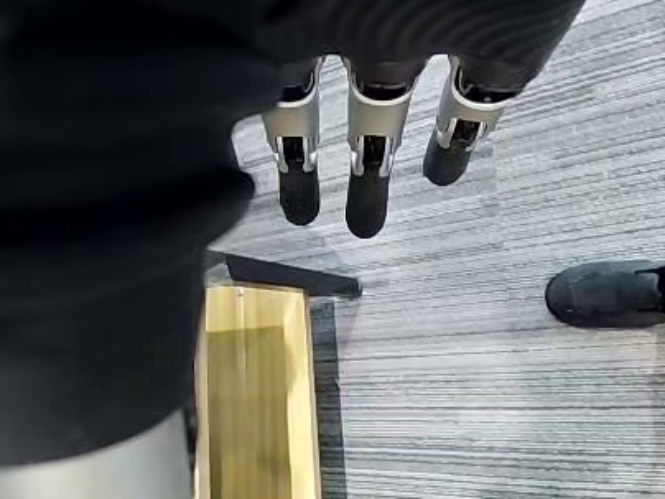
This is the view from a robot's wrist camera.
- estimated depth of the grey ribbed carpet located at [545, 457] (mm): 525
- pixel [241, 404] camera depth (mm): 504
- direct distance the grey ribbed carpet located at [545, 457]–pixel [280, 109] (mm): 536
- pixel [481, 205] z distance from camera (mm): 577
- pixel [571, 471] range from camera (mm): 513
